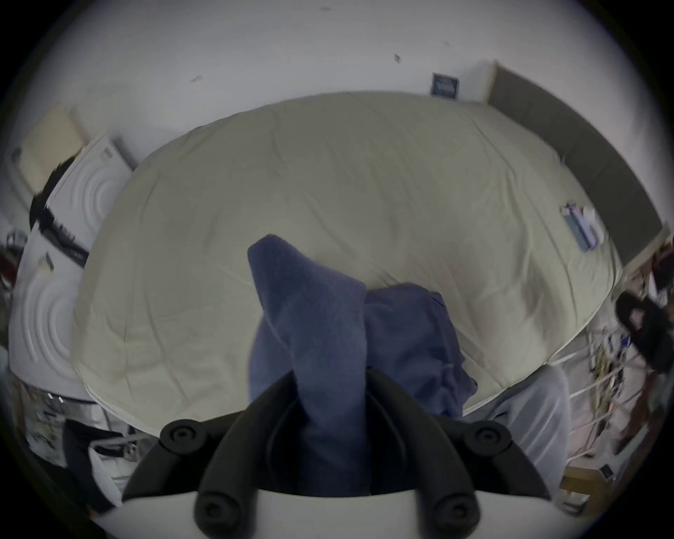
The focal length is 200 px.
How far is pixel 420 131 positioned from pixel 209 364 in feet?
2.008

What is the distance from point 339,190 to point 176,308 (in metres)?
0.323

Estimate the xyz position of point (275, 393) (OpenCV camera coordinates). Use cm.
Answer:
(-2.4, 4.8, 6.6)

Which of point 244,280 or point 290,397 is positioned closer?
point 290,397

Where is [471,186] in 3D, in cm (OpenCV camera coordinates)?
(25.1, -15.7, 29.6)

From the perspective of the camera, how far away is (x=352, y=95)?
518 mm

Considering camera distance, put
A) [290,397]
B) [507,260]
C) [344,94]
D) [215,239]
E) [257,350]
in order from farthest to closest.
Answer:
[344,94], [215,239], [507,260], [257,350], [290,397]

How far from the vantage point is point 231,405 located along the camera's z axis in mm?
184

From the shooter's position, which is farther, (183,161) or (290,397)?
(183,161)

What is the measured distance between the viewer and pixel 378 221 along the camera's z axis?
0.893ft

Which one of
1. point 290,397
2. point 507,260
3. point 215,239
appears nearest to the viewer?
point 290,397

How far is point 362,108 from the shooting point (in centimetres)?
45.1

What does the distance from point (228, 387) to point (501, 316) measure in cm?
36.2

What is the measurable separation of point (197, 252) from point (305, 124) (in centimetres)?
40.6

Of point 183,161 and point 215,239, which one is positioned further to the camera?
point 183,161

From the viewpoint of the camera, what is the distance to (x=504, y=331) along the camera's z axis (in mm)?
193

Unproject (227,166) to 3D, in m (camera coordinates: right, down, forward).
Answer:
(-0.250, -0.236, 0.372)

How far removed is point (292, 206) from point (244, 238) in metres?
0.089

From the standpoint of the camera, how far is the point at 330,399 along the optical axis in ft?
0.211

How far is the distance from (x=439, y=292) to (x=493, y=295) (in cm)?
8.7

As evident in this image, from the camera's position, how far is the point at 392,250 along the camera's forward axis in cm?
25.2

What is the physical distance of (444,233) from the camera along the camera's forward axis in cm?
25.8

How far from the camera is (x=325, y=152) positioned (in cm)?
35.2
